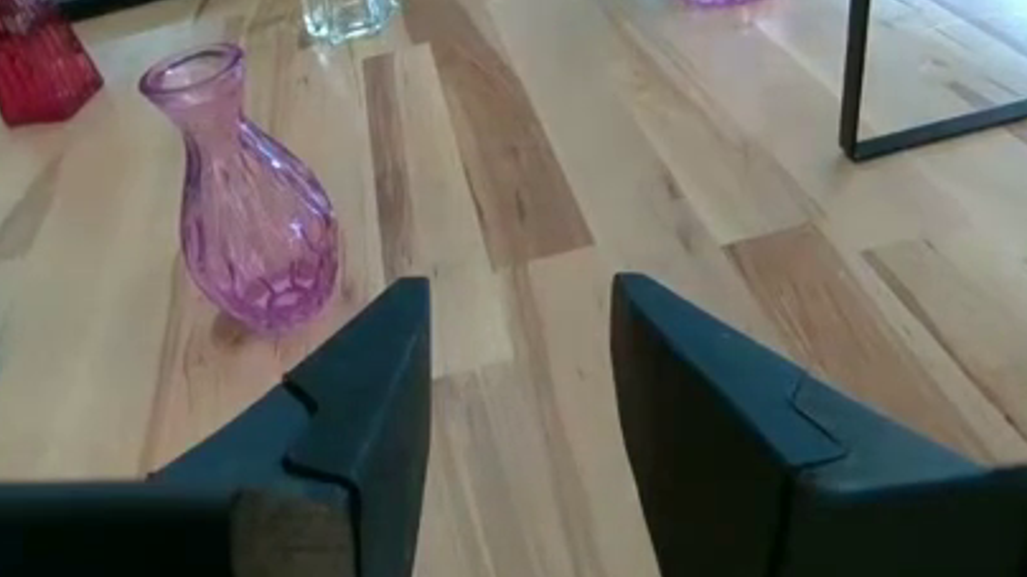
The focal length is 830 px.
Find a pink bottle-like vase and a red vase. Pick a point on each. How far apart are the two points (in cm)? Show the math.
Pink bottle-like vase: at (258, 209), depth ≈ 30.5 cm
Red vase: at (31, 54), depth ≈ 53.9 cm
Difference across the image ≈ 22.2 cm
Depth difference = 53.9 - 30.5 = 23.4 cm
Straight-line distance = sqrt(difference across the image^2 + depth difference^2) = sqrt(22.2^2 + 23.4^2) = 32.3 cm
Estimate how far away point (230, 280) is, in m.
0.31
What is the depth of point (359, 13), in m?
0.57
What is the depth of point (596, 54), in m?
0.47
